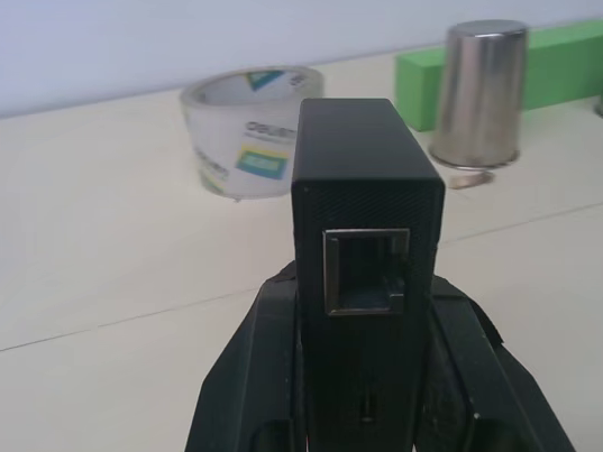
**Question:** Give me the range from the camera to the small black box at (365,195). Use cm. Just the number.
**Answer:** 6.2

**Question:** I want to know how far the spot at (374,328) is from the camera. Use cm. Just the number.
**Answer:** 6.8

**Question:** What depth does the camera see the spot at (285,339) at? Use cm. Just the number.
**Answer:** 6.6

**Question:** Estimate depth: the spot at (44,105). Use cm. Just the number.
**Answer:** 52.3

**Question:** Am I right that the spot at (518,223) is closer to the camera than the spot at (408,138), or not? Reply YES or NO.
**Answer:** NO

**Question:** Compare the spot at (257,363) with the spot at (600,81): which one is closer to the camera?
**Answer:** spot at (257,363)

